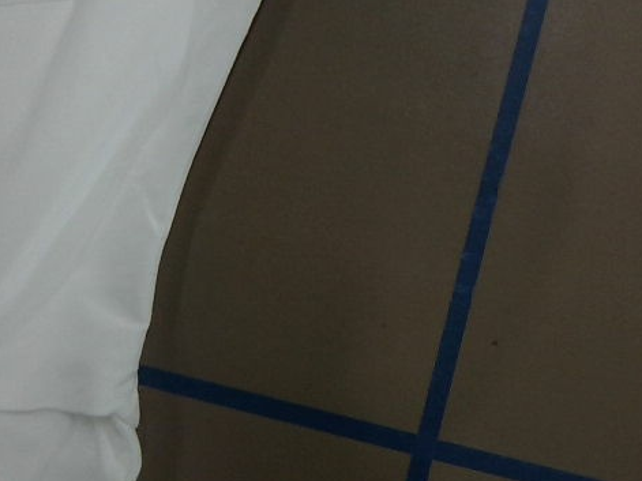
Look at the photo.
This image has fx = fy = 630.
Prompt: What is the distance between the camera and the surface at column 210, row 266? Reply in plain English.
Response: The depth of the surface at column 210, row 266 is 31.4 centimeters.

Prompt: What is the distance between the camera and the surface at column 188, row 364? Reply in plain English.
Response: The depth of the surface at column 188, row 364 is 31.4 centimeters.

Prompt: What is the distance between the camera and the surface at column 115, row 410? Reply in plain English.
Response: The depth of the surface at column 115, row 410 is 30.7 centimeters.

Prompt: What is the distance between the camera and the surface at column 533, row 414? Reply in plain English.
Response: The depth of the surface at column 533, row 414 is 30.0 centimeters.

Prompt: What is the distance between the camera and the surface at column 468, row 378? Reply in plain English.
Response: The depth of the surface at column 468, row 378 is 30.3 centimeters.

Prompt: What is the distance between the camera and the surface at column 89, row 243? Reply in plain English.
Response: The depth of the surface at column 89, row 243 is 31.4 centimeters.

